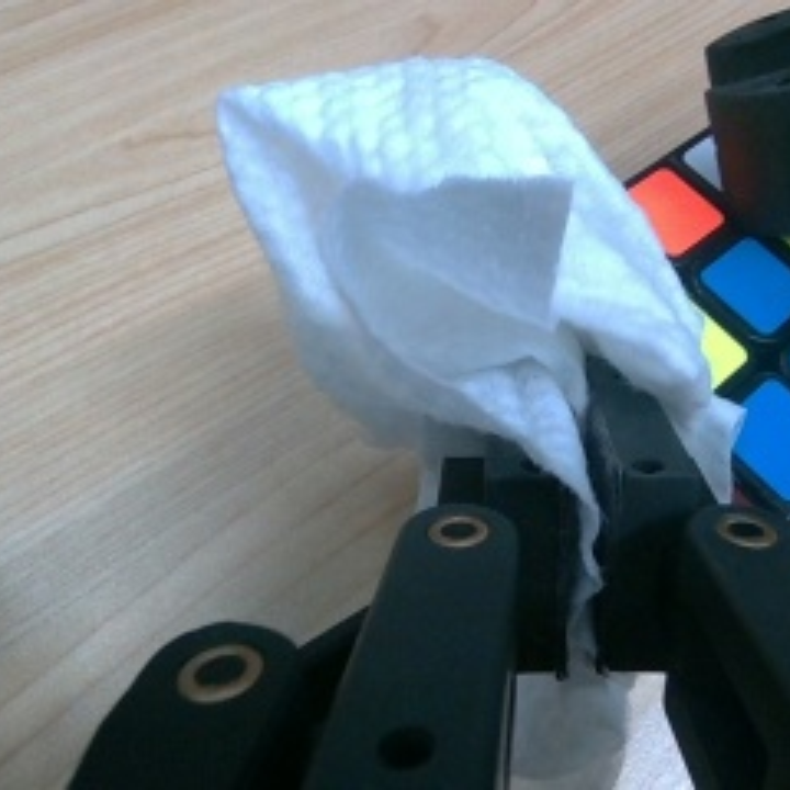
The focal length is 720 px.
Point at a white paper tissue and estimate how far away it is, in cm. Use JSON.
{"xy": [452, 228], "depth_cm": 7.4}
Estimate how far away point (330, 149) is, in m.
0.077
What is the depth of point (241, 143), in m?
0.082
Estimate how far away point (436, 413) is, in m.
0.084
